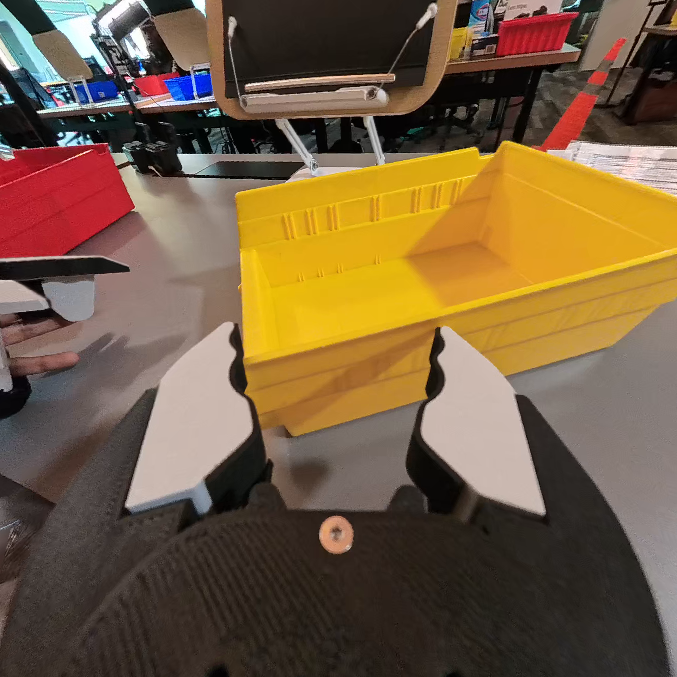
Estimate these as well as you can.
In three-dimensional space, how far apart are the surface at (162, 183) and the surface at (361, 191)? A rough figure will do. Approximately 60 cm.
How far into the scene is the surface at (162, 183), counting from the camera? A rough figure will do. Approximately 65 cm.
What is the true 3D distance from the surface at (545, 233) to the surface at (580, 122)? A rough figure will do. Approximately 301 cm.
